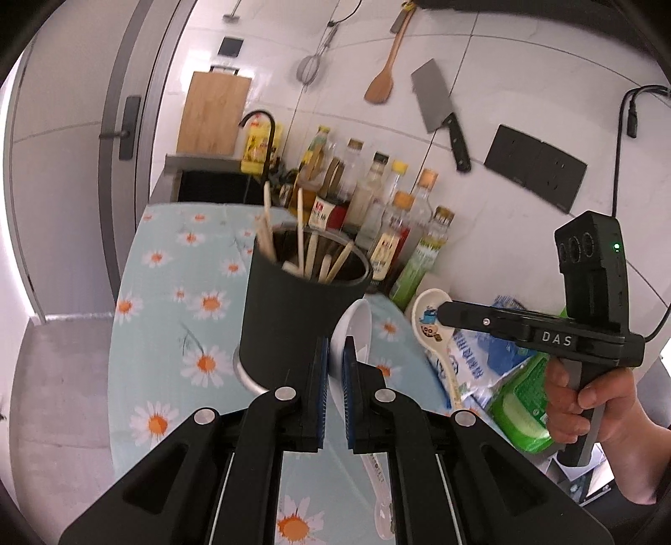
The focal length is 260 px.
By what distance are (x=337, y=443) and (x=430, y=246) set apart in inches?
13.58

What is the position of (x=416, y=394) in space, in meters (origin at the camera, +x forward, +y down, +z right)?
(0.326, 0.159, 0.111)

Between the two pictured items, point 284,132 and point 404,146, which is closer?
point 404,146

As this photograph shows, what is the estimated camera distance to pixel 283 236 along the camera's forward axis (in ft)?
0.820

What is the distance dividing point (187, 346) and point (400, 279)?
1.242 feet

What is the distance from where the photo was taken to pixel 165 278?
0.351m

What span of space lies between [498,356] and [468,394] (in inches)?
2.83

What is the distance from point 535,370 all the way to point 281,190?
877 millimetres

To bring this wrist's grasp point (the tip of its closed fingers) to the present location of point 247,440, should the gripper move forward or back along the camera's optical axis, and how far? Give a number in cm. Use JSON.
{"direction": "back", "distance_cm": 7.2}

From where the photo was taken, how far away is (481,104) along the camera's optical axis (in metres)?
0.345

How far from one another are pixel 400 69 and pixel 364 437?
29.06 inches

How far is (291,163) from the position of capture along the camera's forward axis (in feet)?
3.277

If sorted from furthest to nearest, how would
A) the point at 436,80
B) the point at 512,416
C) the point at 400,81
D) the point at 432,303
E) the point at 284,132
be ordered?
the point at 284,132
the point at 400,81
the point at 436,80
the point at 512,416
the point at 432,303

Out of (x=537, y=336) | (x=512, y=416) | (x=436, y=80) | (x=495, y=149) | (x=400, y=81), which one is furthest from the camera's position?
(x=400, y=81)

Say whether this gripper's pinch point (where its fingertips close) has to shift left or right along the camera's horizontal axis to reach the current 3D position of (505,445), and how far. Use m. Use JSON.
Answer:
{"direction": "right", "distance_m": 0.048}

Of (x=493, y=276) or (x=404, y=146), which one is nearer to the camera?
(x=493, y=276)

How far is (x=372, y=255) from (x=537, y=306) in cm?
30.6

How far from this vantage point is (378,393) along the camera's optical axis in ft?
0.266

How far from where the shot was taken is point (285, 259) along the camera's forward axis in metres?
0.261

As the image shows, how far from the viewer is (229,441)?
0.211 ft

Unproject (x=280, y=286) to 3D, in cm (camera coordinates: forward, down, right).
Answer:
(18.6, 0.4, -4.1)

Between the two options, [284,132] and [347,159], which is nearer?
[347,159]

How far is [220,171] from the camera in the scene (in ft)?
3.032

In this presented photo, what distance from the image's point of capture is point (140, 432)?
165 mm

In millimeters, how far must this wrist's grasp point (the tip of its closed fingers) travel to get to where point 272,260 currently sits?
87

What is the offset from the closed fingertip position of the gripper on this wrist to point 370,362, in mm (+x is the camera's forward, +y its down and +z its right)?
(226, 82, 48)

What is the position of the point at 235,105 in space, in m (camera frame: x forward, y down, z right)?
(0.827, -0.720, -0.420)
